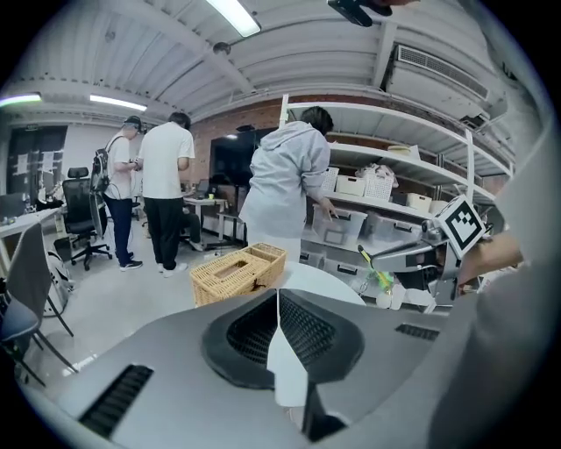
Now find how far pixel x=182, y=260 is from pixel x=197, y=240. [metres] A rough figure will do.
0.4 m
Need depth of pixel x=173, y=210 from the camera. [metres] A rough figure will do.
1.1 m
Who's farther from the camera here, the grey hoodie or pixel x=221, y=221? Write 'can't see it' for anything that's not in the picture.
Pixel x=221, y=221
